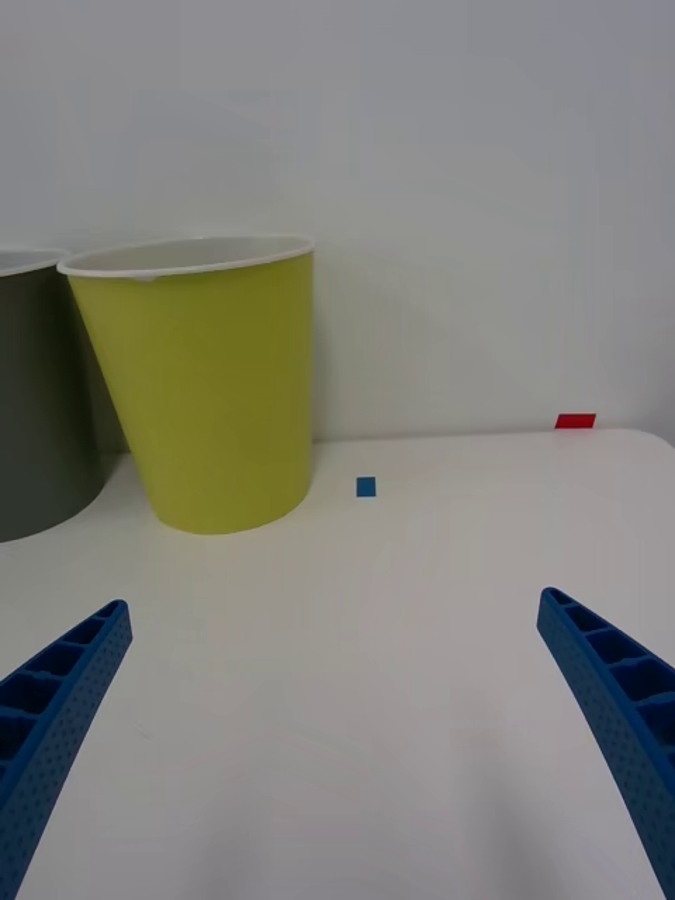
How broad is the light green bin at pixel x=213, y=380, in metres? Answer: 0.171 m
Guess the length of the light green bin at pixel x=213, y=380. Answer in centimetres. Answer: It measures roughly 28.1 cm.
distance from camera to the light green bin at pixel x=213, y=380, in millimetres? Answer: About 411 mm from the camera.
